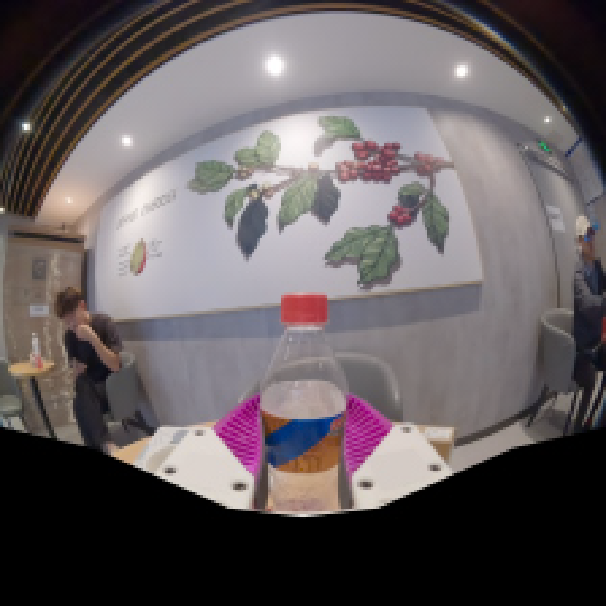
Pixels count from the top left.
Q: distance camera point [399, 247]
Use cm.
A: It's 109.7 cm away.
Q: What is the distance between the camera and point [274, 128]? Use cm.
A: Its depth is about 120.5 cm.
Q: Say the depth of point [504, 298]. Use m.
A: It's roughly 1.012 m from the lens.
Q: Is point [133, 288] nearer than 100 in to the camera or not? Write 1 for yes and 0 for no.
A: 1
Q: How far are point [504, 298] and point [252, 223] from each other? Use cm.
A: Roughly 154.5 cm in a straight line.
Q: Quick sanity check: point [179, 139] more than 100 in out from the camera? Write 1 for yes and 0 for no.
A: 0
